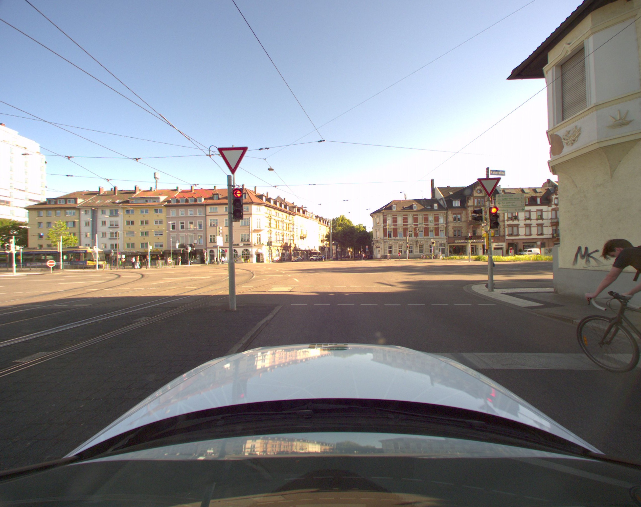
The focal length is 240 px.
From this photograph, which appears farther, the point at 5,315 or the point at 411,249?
the point at 411,249

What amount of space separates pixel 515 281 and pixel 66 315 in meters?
16.0

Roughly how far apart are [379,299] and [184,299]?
6.43m

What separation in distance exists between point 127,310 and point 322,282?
757 cm

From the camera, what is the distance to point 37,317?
234 inches

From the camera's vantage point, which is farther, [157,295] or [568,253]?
[157,295]

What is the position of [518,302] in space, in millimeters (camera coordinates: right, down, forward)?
(5743, 1465, 7121)

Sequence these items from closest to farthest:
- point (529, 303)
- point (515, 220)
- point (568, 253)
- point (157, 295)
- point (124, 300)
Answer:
1. point (529, 303)
2. point (568, 253)
3. point (124, 300)
4. point (157, 295)
5. point (515, 220)

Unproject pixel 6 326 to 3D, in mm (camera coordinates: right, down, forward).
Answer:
(-6732, 1558, 5073)

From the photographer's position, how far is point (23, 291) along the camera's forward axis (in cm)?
1160

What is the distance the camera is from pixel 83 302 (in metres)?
7.71

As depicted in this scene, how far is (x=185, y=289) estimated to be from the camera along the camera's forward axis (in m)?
10.3

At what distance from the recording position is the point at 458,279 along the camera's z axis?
12.7 m

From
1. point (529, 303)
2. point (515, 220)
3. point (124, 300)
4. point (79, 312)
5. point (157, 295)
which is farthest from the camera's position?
point (515, 220)

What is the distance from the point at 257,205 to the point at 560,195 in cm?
5729

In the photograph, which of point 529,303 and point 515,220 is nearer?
point 529,303

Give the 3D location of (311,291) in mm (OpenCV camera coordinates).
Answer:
(-514, 1493, 9106)

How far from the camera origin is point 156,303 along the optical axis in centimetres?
738

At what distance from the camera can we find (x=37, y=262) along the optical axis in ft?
121

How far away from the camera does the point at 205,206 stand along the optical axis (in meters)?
58.3

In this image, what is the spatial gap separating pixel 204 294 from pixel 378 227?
53.2 metres

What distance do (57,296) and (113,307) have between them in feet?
16.9

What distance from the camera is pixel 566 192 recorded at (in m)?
7.28
